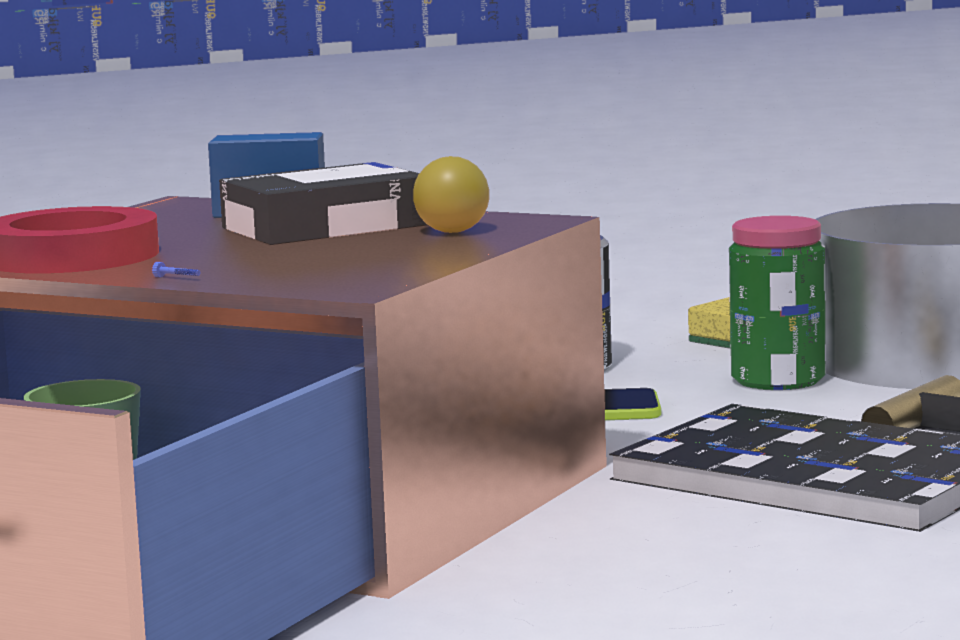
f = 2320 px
From the camera, how far is the jar located at 777,302 (metres)? Digits only. Answer: 1.81
Looking at this photo, what's the depth of the bolt located at 162,269 (metres)? Digits only. Answer: 1.44
If you measured from the camera, would the spot at pixel 385,49 or the box located at 319,202 be closer? Answer: box located at 319,202
Distance of the spot at pixel 42,242 from camera < 3 m? Answer: Yes.
What's the distance from my viewpoint to the spot at pixel 707,488 (metres)? Digits only. Answer: 1.56
Tell me if the spot at pixel 522,338 is beyond 2.6 m from the camera. Answer: No.
what is distance of the spot at pixel 632,337 to the camera
[metres] Digits only. Answer: 2.04
